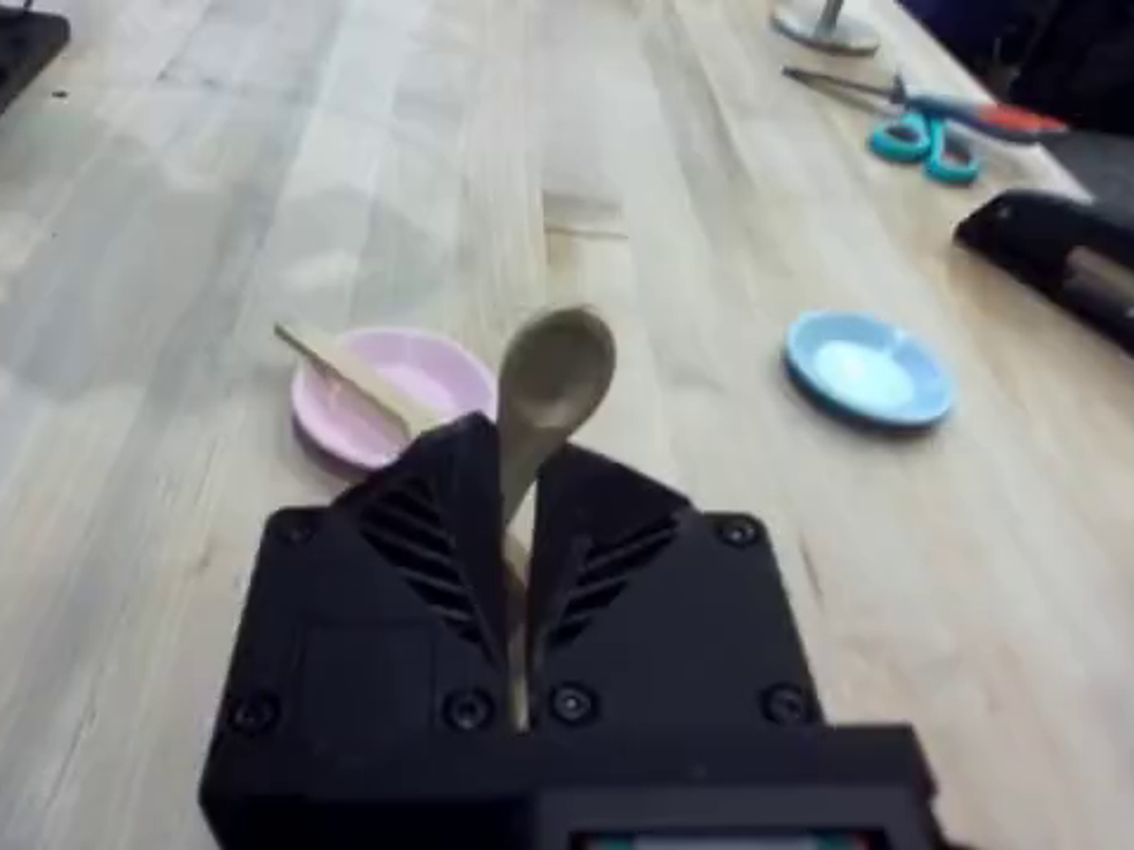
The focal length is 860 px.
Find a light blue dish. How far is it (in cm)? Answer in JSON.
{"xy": [865, 367], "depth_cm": 41.0}
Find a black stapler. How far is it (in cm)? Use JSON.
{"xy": [1128, 272], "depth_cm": 46.4}
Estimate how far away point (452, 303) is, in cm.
39.9
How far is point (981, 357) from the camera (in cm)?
44.0
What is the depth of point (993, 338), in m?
0.455
